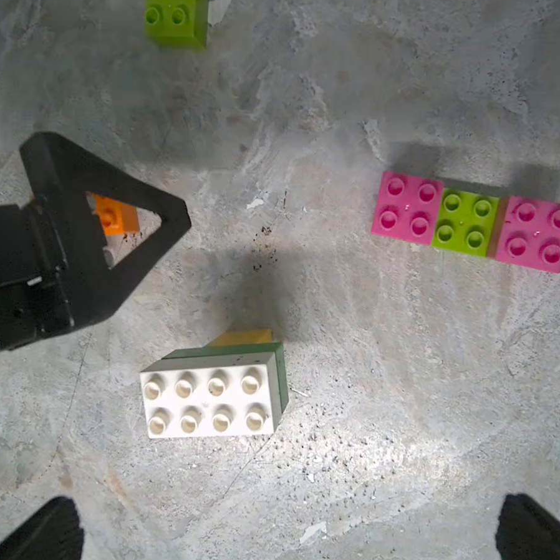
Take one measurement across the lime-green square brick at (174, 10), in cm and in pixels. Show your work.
True span ~ 3.5 cm
Opposite edges: (146, 10), (207, 12)
Span in the image = sqrt((207 - 146)**2 + (12 - 10)**2) = 61 px
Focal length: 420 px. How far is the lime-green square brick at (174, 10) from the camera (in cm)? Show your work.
Distance from the camera = focal length * true span / span in the image = 420 * 3.5 / 61 = 24.1 cm
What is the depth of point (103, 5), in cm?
27.0
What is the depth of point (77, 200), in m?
0.157
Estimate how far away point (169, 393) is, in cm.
19.9
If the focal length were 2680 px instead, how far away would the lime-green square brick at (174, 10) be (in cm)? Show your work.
Distance from the camera = focal length * true span / span in the image = 2680 * 3.5 / 61 = 153.8 cm
